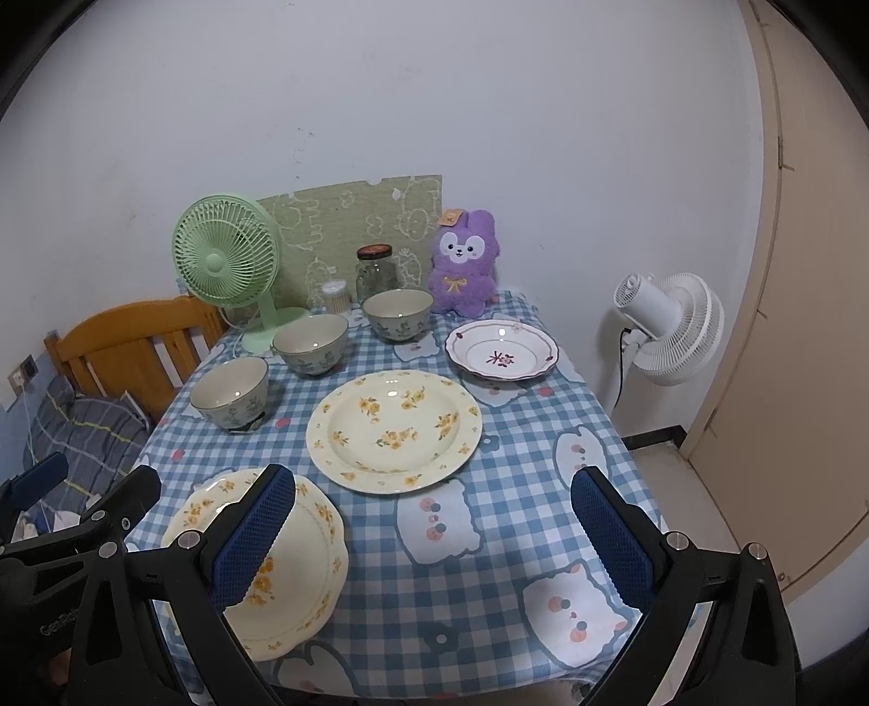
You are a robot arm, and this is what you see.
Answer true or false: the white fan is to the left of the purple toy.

false

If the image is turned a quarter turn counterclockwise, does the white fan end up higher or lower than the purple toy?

higher

